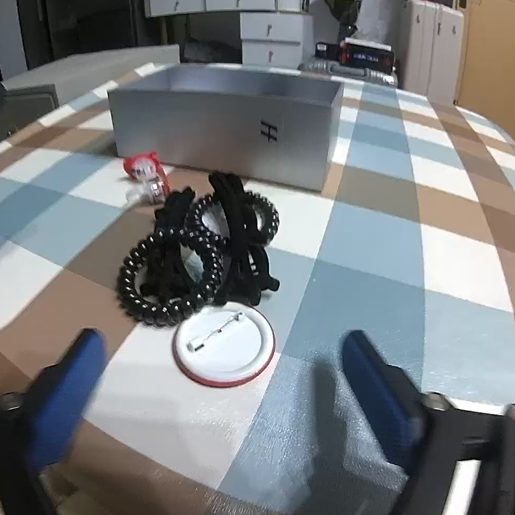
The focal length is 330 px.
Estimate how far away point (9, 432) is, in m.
0.05
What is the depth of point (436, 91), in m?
1.24
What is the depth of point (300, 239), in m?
0.18
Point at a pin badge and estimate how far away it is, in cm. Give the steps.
Pixel: (224, 343)
Edge pixels: (173, 354), (274, 337)
Size in the image = sqrt((274 - 173)^2 + (354 - 337)^2) = 102 px
True size ≈ 4.3 cm
Depth = focal length * true size / size in the image = 330 * 4.3 / 102 = 13.9 cm
